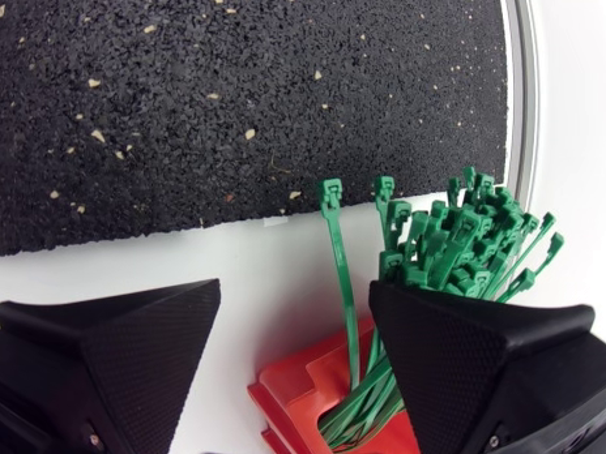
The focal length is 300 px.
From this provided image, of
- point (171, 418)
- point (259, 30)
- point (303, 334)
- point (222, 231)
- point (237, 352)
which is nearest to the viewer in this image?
point (171, 418)

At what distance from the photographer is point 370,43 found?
0.144 meters

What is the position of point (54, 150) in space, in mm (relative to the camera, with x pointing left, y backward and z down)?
(93, -79, -27)

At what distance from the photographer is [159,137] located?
0.336 feet

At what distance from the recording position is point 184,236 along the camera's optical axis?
12.9 centimetres

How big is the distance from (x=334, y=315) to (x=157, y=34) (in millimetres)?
202

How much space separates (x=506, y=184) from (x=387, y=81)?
1.084 ft

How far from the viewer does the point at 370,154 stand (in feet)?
0.550

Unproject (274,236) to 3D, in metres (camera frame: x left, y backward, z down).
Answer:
(0.015, -0.158, 0.005)

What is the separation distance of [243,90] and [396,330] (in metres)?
0.111

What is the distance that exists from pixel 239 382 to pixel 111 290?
0.110 meters

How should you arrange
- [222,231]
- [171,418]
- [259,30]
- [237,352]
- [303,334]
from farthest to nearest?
[303,334] > [237,352] > [222,231] > [259,30] > [171,418]

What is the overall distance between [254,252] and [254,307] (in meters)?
0.035

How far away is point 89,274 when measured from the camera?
106 mm

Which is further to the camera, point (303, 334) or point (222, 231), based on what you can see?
point (303, 334)

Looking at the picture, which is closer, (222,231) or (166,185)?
(166,185)

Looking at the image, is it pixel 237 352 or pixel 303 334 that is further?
pixel 303 334

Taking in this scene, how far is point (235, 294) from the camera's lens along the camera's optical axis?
0.510 feet

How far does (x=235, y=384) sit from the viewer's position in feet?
0.583

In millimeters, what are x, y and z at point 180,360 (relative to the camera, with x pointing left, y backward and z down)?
(36, -78, 41)

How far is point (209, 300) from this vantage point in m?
0.098

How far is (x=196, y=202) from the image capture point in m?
0.120

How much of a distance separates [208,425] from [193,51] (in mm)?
233
